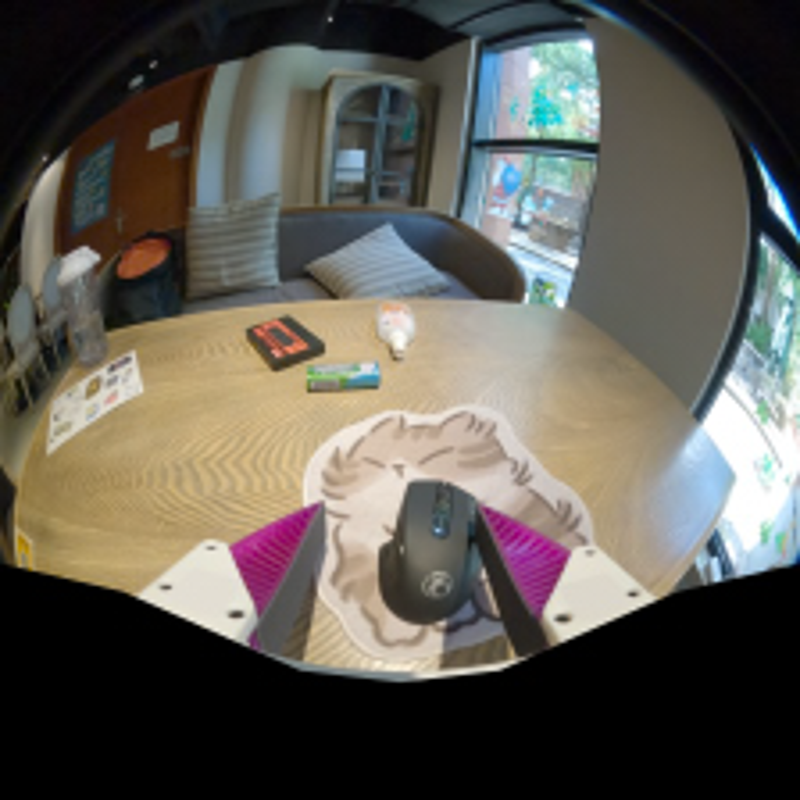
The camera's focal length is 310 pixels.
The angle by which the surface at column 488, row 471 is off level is 1 degree.
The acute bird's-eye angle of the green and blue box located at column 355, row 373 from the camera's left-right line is 12 degrees.
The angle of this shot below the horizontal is 39 degrees.
